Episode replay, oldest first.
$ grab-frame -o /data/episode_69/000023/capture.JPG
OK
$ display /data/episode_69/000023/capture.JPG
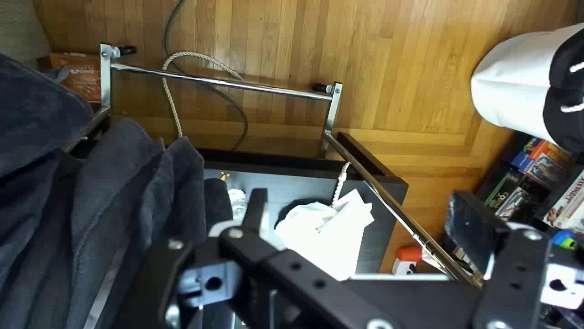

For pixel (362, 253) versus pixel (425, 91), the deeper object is pixel (425, 91).
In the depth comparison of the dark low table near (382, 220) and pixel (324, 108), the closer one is the dark low table near (382, 220).
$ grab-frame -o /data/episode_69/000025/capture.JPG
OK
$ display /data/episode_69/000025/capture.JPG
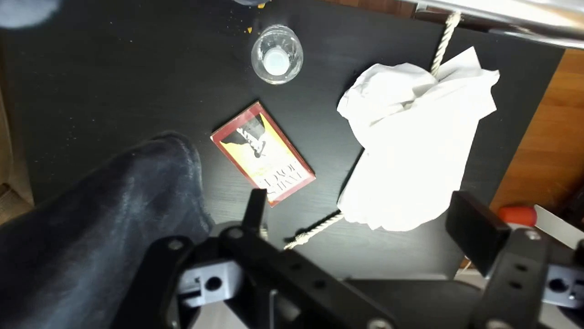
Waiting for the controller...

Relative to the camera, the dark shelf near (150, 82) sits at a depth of 576 mm.
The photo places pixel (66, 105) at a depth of 590 mm.
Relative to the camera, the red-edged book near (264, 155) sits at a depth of 637 mm.
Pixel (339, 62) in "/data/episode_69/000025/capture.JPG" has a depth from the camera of 574 mm.
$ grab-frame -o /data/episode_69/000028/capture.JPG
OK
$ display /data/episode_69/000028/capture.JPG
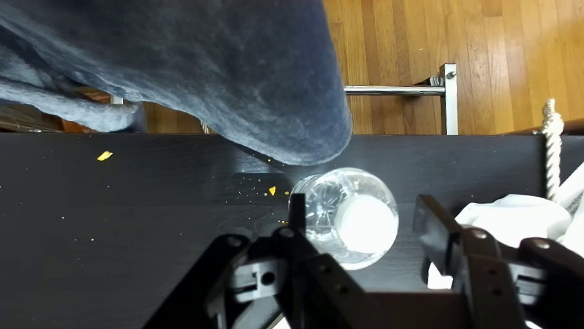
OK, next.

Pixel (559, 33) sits 912 mm from the camera.
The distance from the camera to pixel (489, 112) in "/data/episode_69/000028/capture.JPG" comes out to 885 mm.
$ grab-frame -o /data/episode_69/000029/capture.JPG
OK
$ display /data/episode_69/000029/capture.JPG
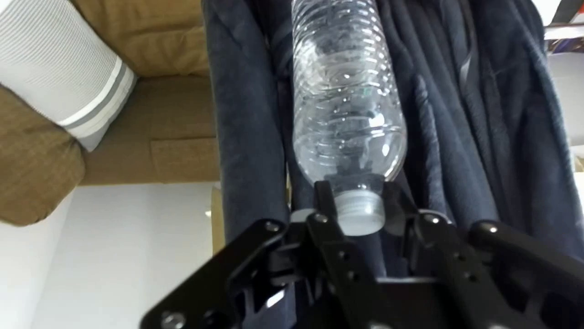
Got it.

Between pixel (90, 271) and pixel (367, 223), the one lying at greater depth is pixel (90, 271).
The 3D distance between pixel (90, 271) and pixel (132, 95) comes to 783 mm.
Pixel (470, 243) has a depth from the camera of 118 mm.
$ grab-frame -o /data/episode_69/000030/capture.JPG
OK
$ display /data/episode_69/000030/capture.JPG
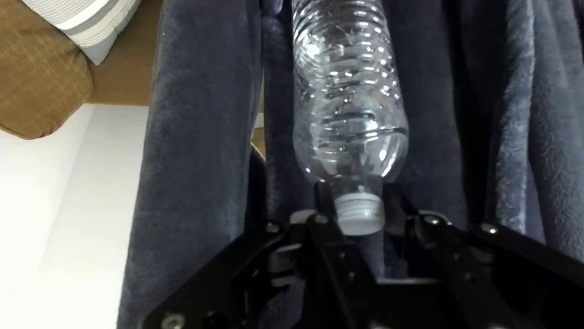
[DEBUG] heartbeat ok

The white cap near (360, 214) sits 153 mm from the camera.
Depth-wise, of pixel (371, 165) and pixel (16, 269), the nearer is pixel (371, 165).
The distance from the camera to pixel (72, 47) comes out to 939 mm.
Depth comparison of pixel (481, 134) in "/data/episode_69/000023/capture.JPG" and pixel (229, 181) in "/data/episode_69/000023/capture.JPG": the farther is pixel (481, 134) in "/data/episode_69/000023/capture.JPG".
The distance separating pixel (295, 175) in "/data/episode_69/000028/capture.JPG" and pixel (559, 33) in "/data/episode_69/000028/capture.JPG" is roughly 972 mm.
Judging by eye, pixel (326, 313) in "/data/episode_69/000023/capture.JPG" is 74 mm from the camera.
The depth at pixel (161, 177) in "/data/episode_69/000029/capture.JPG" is 1160 mm.
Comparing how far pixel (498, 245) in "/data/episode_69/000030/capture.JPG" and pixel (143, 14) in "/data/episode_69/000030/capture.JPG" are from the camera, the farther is pixel (143, 14) in "/data/episode_69/000030/capture.JPG".
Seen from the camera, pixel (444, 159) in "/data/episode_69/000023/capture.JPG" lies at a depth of 1546 mm.
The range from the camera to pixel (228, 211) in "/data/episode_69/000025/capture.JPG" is 704 mm.
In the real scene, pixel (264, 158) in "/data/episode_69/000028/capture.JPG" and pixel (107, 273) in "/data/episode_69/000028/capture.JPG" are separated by 207 mm, point to point.
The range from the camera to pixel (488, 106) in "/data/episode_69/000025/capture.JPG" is 601 mm.
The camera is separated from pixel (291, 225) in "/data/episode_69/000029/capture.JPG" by 130 mm.
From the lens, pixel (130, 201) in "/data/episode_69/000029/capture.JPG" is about 1525 mm away.
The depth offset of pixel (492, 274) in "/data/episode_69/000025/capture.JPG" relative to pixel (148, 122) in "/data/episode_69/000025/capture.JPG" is -518 mm.
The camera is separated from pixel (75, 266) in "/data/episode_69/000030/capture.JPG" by 1346 mm.
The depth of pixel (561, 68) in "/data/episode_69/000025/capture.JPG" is 1061 mm.
